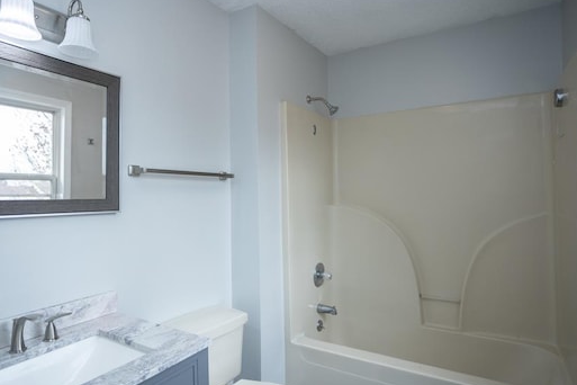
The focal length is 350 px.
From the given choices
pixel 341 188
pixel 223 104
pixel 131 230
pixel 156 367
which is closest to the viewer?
pixel 156 367

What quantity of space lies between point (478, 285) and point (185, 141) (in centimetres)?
211

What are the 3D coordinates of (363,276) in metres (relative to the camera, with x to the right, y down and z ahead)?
(0.57, 0.64, 2.72)

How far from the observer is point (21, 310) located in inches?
46.6

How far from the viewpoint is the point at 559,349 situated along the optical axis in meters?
2.13

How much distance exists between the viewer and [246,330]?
2098mm

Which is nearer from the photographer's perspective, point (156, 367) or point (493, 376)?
point (156, 367)

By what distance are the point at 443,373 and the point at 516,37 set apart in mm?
2109

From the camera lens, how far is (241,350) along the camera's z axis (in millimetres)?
1902

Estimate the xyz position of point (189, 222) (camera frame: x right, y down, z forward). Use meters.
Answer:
(-0.54, 0.16, 1.88)

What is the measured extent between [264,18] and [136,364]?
1989 mm

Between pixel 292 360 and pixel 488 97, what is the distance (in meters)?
2.17

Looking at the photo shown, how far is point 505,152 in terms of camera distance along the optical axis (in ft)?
7.84

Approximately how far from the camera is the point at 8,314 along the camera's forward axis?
1152mm

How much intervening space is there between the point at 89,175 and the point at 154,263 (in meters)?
0.53

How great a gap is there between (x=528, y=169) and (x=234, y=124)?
74.4 inches

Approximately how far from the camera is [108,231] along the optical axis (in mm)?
1470

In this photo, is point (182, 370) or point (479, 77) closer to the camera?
point (182, 370)

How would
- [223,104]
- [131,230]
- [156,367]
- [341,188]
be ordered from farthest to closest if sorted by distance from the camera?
[341,188], [223,104], [131,230], [156,367]

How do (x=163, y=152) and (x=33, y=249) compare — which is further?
(x=163, y=152)

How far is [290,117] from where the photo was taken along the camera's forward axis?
7.68 ft

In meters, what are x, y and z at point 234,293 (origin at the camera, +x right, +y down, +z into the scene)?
(-0.34, 0.62, 2.14)

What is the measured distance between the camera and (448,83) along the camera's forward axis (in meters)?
2.57
